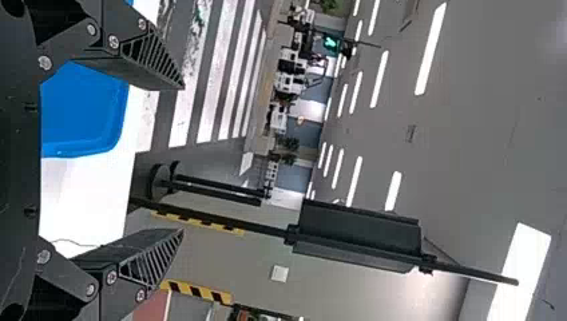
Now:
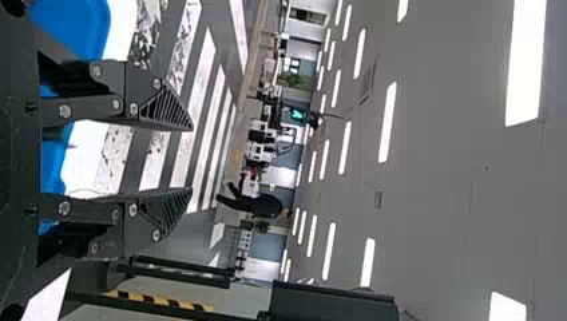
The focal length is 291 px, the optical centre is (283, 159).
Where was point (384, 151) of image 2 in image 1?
[422, 83]
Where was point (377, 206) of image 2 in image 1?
[409, 140]
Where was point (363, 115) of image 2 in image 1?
[402, 44]
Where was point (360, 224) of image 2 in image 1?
[389, 157]
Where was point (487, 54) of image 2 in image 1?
out of view
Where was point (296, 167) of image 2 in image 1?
[325, 101]
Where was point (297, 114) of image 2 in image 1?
[330, 41]
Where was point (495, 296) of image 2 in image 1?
[520, 226]
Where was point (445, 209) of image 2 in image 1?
[482, 143]
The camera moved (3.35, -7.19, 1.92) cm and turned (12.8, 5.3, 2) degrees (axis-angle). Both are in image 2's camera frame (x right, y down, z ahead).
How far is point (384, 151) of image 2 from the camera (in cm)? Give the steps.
In image 1: (422, 83)
Lens distortion: small
Corrected for the turn = (422, 83) rotated by (-12.8, -5.3, -2) degrees = (385, 147)
Shift in y = 147 − 151 = -4 px, too small to triangulate
Depth by eye ≈ 443.4 cm
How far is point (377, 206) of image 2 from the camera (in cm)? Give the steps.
In image 1: (409, 140)
Lens distortion: small
Corrected for the turn = (409, 140) rotated by (-12.8, -5.3, -2) degrees = (379, 201)
Shift in y = 201 − 206 = -5 px, too small to triangulate
Depth by eye ≈ 428.9 cm
